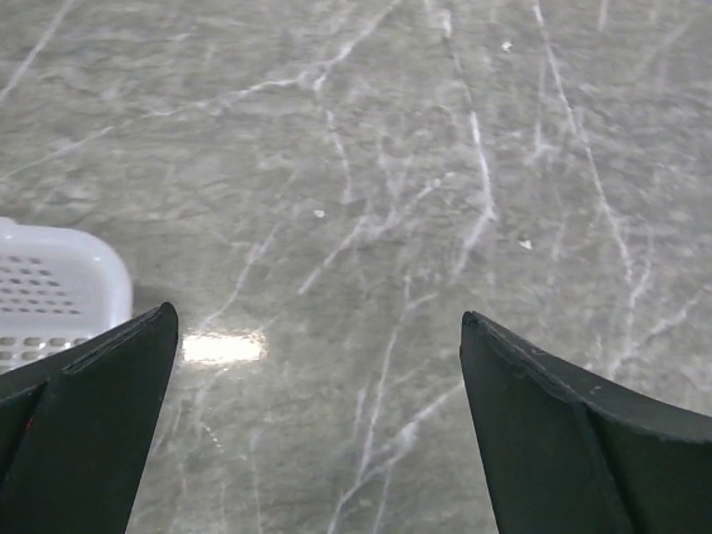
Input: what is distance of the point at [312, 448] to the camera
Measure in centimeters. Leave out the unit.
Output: 34.7
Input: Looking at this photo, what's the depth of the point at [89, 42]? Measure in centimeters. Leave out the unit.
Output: 39.0
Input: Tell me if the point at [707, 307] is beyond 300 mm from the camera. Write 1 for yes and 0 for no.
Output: 1
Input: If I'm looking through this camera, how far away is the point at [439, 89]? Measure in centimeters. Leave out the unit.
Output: 44.5
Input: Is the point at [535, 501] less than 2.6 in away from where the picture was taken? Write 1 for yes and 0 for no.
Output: 0
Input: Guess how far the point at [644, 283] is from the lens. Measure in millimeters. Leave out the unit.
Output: 436
